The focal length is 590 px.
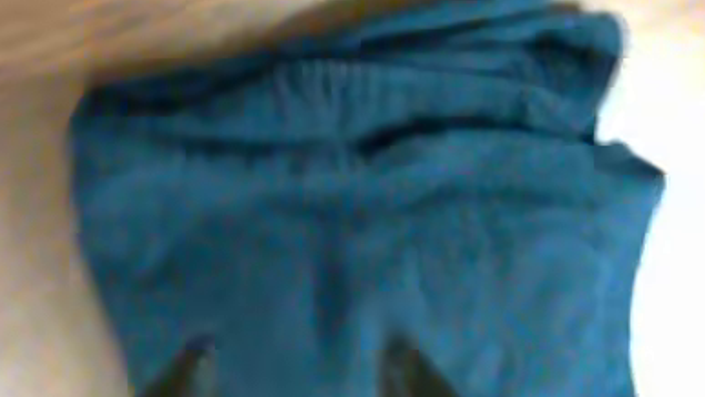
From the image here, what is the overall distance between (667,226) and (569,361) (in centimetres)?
11.3

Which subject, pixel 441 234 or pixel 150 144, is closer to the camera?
pixel 150 144

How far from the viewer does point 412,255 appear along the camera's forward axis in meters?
0.267

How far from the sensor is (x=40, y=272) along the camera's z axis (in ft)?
0.715

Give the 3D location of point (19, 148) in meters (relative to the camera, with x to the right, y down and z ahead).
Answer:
(-0.119, -0.018, 0.201)

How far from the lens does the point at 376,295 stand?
26.3 centimetres

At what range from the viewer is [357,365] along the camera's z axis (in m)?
0.269

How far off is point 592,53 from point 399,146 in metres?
0.109

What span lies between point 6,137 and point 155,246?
0.218 feet

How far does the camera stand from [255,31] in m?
0.225

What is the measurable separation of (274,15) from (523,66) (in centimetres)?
11.6

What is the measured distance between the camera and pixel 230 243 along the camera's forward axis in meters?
0.234

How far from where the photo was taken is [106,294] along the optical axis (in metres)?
0.221

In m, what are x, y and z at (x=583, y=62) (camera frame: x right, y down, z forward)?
(0.108, -0.064, 0.281)

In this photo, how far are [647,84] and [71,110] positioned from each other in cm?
28.8

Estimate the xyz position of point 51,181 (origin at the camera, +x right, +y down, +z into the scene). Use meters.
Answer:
(-0.111, -0.006, 0.209)

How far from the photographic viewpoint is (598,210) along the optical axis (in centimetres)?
30.2

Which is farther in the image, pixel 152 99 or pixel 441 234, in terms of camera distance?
pixel 441 234

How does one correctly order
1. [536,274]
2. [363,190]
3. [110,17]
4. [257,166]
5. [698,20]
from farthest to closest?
[698,20], [536,274], [363,190], [257,166], [110,17]

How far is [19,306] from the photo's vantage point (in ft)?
0.716

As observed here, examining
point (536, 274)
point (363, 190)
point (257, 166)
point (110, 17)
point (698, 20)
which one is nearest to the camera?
point (110, 17)

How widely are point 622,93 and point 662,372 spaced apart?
20.3 centimetres

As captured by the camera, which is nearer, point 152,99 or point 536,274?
point 152,99
